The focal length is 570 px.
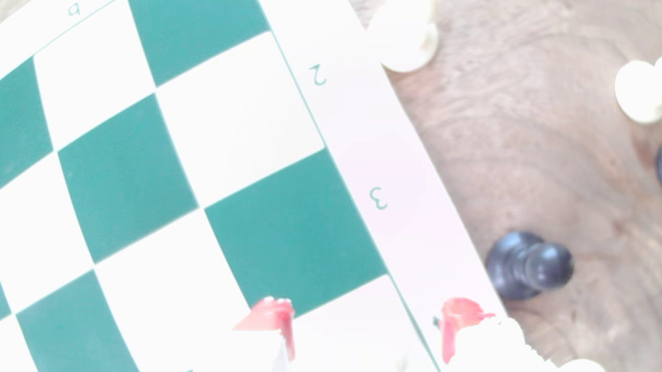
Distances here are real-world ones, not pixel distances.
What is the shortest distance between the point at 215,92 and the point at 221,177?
0.079ft

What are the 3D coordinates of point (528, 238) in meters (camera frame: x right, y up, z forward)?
(0.051, -0.014, 0.141)

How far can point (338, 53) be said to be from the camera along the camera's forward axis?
0.15 metres

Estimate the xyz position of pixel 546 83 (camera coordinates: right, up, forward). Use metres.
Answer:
(0.061, 0.030, 0.152)

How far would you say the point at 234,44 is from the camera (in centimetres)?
15.5

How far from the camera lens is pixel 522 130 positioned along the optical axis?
151mm

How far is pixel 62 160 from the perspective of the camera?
0.15m

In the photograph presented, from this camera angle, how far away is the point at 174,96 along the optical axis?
6.05 inches

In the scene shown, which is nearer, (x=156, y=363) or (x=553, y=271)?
(x=553, y=271)

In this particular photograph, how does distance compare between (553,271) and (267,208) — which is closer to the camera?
(553,271)

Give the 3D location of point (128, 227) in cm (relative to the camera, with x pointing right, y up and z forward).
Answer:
(-5.7, -1.1, 14.9)

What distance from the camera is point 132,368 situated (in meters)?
0.14

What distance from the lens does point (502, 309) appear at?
0.467 ft

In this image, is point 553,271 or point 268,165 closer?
point 553,271

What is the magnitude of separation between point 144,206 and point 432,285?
0.08 m

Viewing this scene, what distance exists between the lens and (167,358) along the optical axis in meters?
0.14

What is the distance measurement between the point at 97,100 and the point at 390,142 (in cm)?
8.8

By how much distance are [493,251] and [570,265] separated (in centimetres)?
3.0

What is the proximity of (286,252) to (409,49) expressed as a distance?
6.4cm

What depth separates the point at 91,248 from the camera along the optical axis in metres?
0.15
